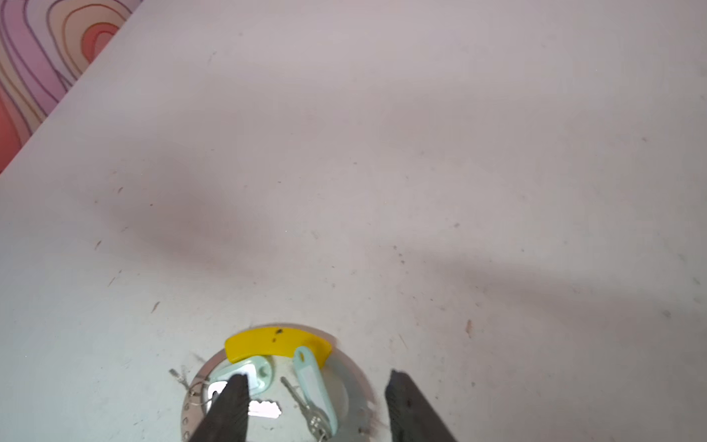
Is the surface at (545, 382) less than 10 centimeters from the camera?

No.

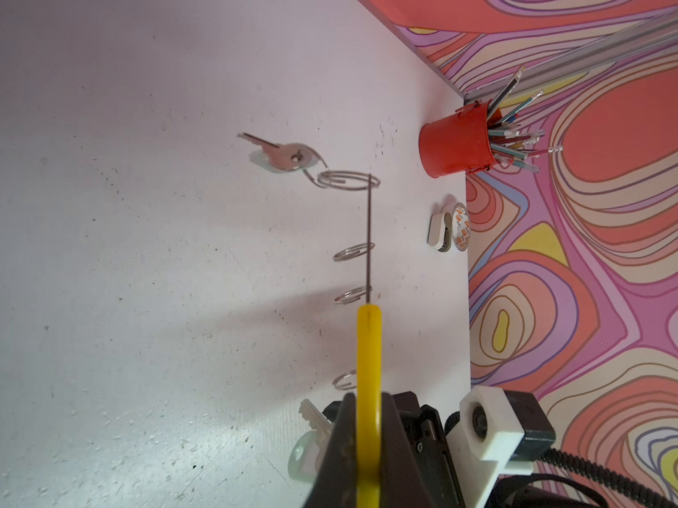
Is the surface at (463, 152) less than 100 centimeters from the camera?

Yes.

